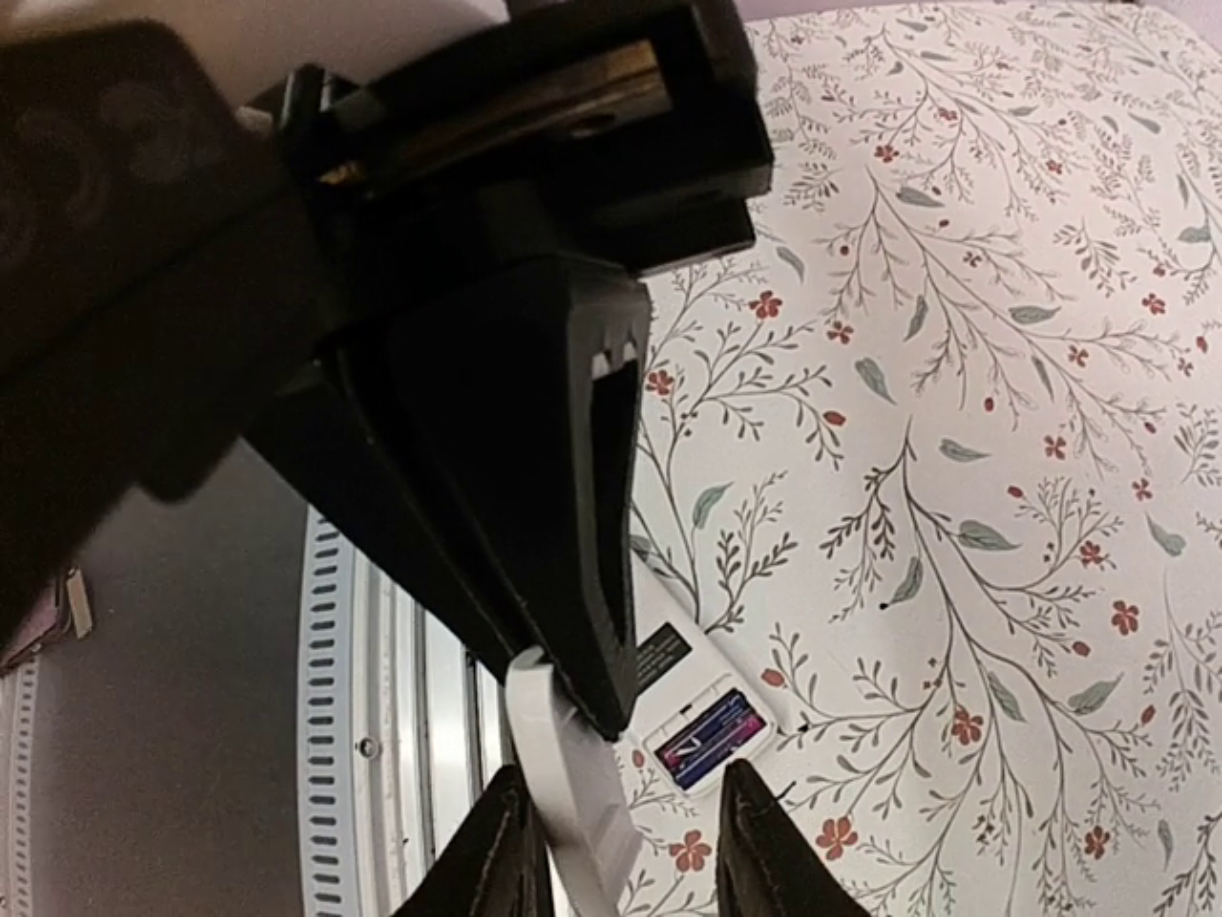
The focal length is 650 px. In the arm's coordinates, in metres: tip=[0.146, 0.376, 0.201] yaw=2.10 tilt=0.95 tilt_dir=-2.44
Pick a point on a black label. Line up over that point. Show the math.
Black label: at (663, 648)
Spot straight below the gripper: (622, 788)
Offset right in the image ≈ -0.024 m, after correcting for the viewing angle (in raw pixels, the point is right of the landing spot)
Offset up in the image ≈ 0.057 m
Image right, in the arm's axes = (cos(yaw), sin(yaw)) = (cos(2.10), sin(2.10)) = (-0.505, 0.863)
Image up, in the arm's axes = (-sin(yaw), cos(yaw)) = (-0.863, -0.505)
Move = offset right * image right + offset up * image up = -0.024 * (-0.505, 0.863) + 0.057 * (-0.863, -0.505) = (-0.037, -0.049) m
New position = tip + move = (0.146, 0.376) + (-0.037, -0.049) = (0.109, 0.327) m
Distance to move = sqrt((-0.037)^2 + (-0.049)^2) = 0.061 m
Lined up before the move (within 0.02 m)? 0.061 >= 0.02, so no
